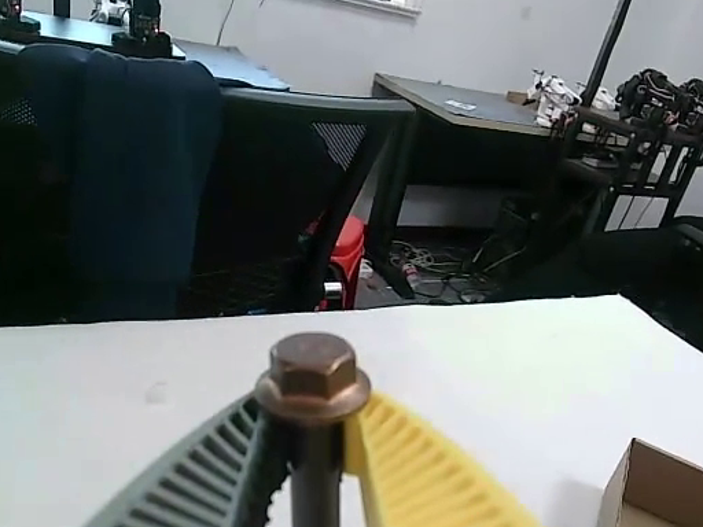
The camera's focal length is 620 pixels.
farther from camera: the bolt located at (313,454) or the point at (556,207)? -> The point at (556,207).
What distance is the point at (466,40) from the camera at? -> Approximately 259.8 centimeters.
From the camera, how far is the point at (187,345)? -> Approximately 59.7 centimeters.
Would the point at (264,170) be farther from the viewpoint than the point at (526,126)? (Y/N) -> N.
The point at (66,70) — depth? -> Approximately 64.5 centimeters.
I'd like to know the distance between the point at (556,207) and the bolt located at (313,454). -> Approximately 230.1 centimeters.
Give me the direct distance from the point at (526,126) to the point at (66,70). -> Approximately 180.2 centimeters.
